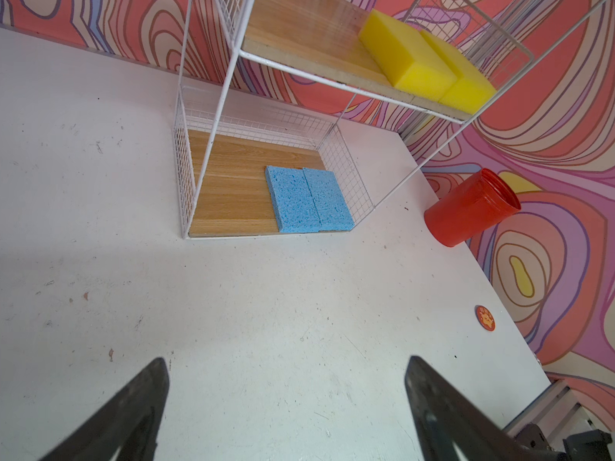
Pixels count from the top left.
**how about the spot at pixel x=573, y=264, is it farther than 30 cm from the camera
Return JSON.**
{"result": true}

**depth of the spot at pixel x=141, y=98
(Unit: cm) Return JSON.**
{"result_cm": 41.4}

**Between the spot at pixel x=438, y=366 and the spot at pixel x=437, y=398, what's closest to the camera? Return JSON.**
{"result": "spot at pixel x=437, y=398"}

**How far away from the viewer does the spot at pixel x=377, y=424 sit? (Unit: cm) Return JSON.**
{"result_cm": 35.2}

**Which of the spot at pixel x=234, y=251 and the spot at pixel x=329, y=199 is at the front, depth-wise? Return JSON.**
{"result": "spot at pixel x=234, y=251"}

